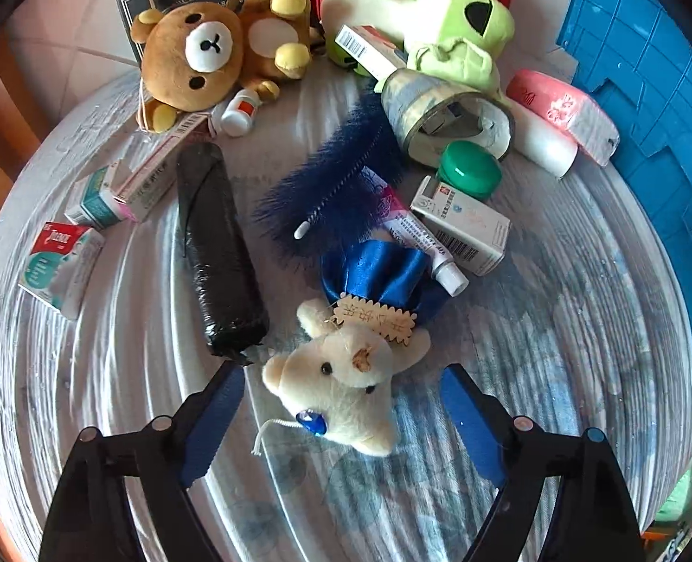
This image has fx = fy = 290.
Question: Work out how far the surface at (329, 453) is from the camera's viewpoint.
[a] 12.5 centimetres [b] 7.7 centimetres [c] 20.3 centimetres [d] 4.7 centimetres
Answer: [a]

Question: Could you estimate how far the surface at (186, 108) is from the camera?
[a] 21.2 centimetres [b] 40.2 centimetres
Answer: [a]

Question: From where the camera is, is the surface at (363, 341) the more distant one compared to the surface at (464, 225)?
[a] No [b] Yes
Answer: [a]

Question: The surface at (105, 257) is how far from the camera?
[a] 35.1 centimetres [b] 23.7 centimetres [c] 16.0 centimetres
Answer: [c]

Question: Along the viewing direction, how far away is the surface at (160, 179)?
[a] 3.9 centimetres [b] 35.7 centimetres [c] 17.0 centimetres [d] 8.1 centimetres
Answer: [c]

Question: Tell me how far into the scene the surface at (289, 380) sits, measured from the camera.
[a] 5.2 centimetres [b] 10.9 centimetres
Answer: [b]

